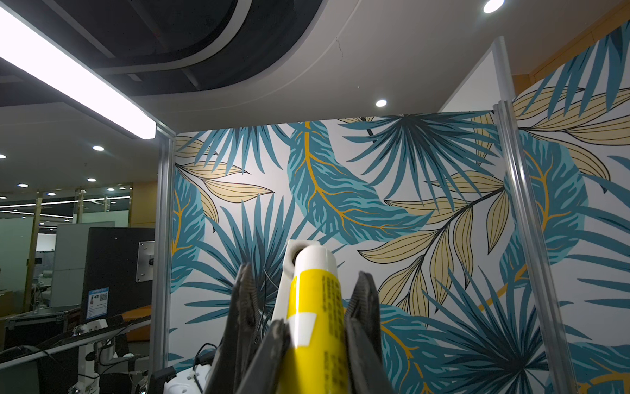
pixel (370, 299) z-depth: 0.108 metres
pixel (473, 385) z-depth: 0.610 metres
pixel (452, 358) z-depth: 0.619 metres
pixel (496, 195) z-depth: 0.675 metres
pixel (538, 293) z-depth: 0.629 metres
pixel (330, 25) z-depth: 1.663 metres
